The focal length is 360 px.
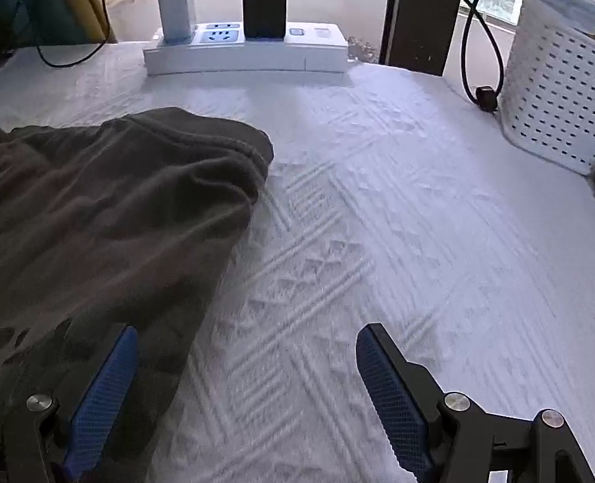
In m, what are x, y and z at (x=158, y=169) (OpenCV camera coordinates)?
(-0.072, -0.038, 0.176)

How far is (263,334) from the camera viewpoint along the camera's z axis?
15.0cm

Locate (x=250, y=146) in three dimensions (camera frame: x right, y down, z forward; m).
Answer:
(-0.023, -0.048, 0.178)

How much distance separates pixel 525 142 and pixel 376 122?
0.131 m

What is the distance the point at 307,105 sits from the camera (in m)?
0.262

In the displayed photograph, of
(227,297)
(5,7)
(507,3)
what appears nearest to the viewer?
(227,297)

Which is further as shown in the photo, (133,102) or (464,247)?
(133,102)

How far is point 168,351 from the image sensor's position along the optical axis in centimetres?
12.2

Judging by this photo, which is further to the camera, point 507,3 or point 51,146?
point 507,3

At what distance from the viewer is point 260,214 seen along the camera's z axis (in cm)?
19.1

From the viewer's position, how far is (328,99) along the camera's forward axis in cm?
27.0

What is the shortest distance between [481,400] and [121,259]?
0.177 m

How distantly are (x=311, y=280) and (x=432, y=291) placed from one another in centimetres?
6.0

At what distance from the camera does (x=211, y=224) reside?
0.155 meters

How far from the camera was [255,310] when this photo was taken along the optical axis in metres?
0.157

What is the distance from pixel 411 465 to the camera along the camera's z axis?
0.234 feet

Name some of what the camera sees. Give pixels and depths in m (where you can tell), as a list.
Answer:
- white perforated basket (567, 93)
- white power strip (245, 55): 0.283 m

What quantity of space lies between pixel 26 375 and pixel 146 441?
0.166 ft
